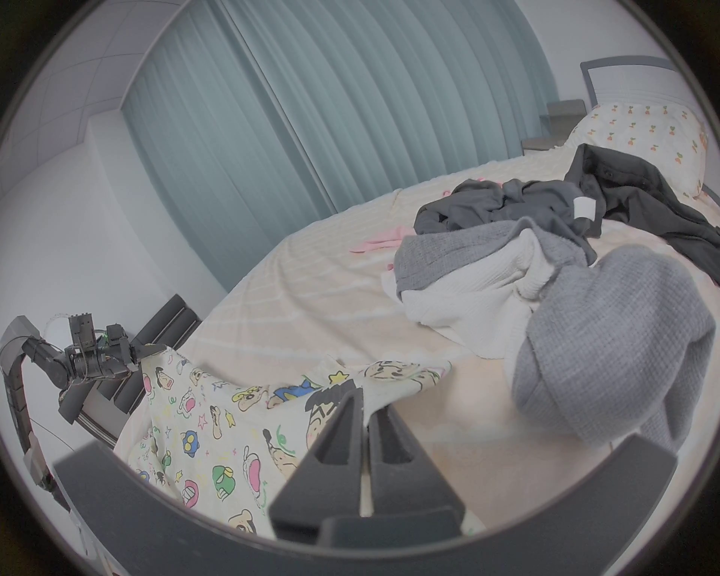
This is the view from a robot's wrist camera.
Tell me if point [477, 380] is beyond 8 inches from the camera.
No
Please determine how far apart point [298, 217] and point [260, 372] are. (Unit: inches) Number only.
51.9
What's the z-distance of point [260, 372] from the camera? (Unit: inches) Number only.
10.6
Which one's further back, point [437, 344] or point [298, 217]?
point [298, 217]
